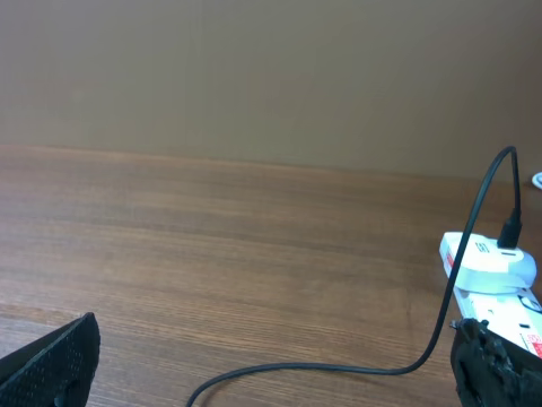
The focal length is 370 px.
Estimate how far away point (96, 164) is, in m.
0.607
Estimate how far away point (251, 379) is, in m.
0.270
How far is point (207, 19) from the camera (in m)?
0.535
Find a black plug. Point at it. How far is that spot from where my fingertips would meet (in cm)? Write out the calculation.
Where the fingertips would meet: pixel (275, 337), depth ≈ 9.5 cm
Black plug: pixel (512, 226), depth ≈ 31.8 cm
Ahead = object depth - fingertip depth = 31.8 - 9.5 = 22.3 cm
Right of the fingertips ≈ 20.6 cm
Down from the fingertips ≈ -1.4 cm
Distance = √(ahead² + right² + down²) = √(22.3² + 20.6² + (-1.4)²) = 30.4 cm
